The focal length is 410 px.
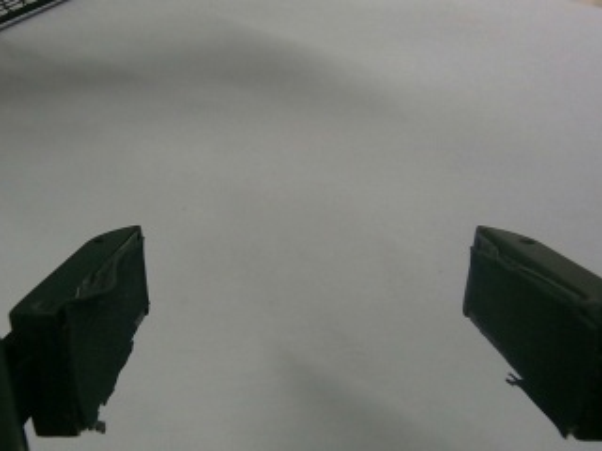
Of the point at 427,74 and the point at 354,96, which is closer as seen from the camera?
the point at 354,96

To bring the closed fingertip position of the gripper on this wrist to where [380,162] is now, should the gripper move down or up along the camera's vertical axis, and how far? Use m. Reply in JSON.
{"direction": "up", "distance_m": 0.039}

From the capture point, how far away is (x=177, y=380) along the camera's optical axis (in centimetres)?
13.9

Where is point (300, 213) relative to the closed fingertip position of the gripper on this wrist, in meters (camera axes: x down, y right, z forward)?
(-0.012, -0.001, 0.078)

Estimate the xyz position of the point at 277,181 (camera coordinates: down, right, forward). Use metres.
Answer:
(-0.022, -0.012, 0.202)

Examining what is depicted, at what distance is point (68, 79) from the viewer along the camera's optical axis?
241 mm

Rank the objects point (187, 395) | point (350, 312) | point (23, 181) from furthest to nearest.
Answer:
point (23, 181), point (350, 312), point (187, 395)

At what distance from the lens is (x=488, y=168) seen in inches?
8.74

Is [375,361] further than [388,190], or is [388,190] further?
[388,190]

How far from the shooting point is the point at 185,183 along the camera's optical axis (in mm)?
196

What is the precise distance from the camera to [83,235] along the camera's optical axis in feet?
0.563

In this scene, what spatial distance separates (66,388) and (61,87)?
0.231m

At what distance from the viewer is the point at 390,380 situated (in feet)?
0.484

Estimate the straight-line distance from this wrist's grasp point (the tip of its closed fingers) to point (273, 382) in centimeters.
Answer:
5.8

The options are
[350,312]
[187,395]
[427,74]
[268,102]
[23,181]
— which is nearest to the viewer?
[187,395]

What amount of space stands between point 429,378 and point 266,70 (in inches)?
8.01

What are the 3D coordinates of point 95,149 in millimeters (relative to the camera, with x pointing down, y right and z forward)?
(-40, -107, 205)

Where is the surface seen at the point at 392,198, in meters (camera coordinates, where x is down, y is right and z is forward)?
(-0.013, 0.044, 0.202)

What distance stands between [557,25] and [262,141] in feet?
0.900

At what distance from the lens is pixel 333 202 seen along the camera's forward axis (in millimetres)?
197

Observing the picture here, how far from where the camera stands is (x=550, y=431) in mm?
143

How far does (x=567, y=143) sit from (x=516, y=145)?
31 mm

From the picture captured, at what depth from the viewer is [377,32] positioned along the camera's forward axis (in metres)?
0.305

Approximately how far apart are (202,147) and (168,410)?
0.428 ft

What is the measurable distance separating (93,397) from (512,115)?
0.265 meters

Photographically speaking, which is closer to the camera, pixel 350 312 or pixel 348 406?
pixel 348 406

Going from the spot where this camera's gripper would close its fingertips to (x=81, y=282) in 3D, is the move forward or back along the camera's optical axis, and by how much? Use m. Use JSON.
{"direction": "back", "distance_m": 0.045}
